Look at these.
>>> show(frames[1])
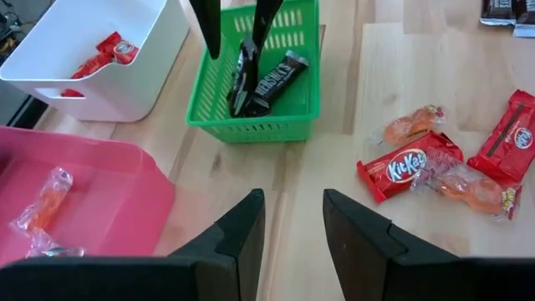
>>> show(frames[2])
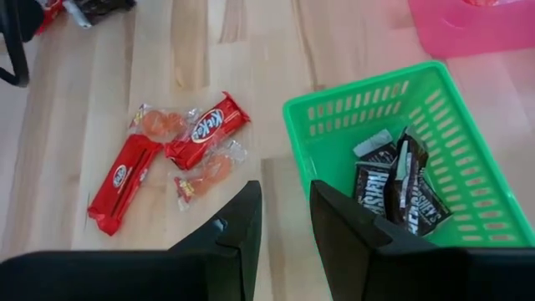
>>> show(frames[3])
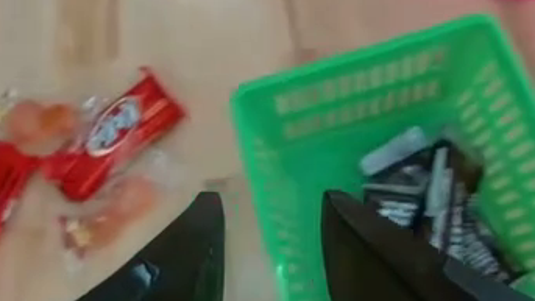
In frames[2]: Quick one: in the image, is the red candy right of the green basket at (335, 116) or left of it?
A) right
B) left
B
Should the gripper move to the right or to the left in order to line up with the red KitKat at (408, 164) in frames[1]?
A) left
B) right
B
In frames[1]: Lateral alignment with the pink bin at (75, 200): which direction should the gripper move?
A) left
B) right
A
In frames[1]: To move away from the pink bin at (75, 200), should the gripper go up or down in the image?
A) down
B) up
B
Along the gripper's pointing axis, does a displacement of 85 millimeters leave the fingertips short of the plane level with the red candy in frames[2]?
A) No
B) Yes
B
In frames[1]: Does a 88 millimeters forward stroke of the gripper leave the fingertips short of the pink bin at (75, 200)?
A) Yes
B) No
A
